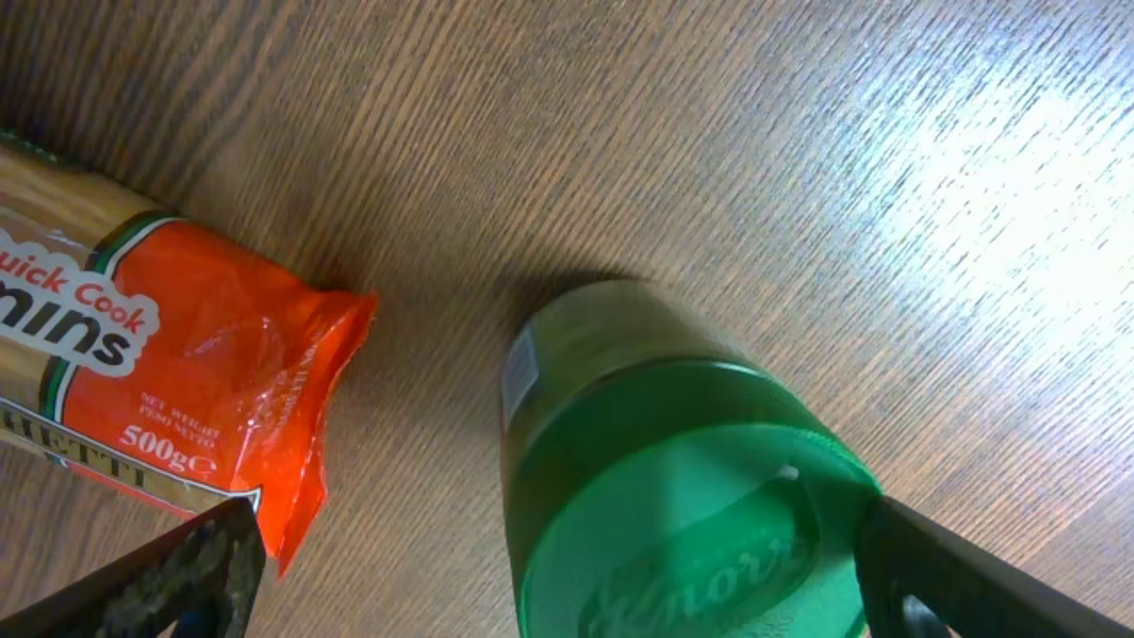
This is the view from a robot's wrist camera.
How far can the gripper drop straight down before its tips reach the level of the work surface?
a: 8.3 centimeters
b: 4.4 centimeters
a: 8.3 centimeters
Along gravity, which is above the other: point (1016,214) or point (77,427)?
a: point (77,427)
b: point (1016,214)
a: point (77,427)
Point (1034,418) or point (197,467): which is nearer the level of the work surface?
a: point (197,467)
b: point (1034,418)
b: point (1034,418)
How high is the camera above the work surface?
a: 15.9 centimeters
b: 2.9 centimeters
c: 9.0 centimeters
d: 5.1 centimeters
a: 15.9 centimeters
